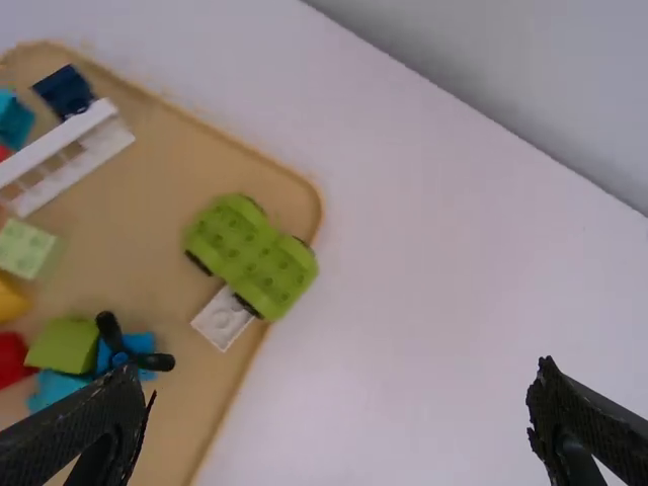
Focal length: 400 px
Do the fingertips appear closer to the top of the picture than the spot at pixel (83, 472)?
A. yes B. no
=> A. yes
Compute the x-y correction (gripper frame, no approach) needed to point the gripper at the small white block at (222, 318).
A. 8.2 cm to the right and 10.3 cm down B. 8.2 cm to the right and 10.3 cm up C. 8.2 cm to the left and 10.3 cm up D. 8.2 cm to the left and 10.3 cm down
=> D. 8.2 cm to the left and 10.3 cm down
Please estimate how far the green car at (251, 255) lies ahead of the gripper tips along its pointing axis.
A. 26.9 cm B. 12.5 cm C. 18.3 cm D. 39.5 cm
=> C. 18.3 cm
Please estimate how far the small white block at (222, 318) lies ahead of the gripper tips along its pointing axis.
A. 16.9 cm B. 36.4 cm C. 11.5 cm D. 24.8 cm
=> A. 16.9 cm
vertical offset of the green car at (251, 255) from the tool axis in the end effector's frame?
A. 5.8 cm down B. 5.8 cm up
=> A. 5.8 cm down
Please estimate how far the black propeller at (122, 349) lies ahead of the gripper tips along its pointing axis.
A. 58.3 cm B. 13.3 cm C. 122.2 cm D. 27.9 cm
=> B. 13.3 cm
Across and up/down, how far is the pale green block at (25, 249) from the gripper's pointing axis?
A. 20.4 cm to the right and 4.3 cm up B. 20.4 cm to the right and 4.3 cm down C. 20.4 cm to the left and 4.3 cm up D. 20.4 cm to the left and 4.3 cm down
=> D. 20.4 cm to the left and 4.3 cm down
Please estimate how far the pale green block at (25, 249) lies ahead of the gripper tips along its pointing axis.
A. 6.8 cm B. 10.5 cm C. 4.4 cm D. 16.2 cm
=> D. 16.2 cm
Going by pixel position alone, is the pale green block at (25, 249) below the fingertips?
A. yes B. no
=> B. no
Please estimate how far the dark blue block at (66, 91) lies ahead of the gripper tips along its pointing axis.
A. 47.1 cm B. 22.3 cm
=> B. 22.3 cm
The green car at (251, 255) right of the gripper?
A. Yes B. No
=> B. No
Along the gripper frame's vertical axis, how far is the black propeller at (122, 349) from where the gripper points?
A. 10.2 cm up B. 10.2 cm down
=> B. 10.2 cm down
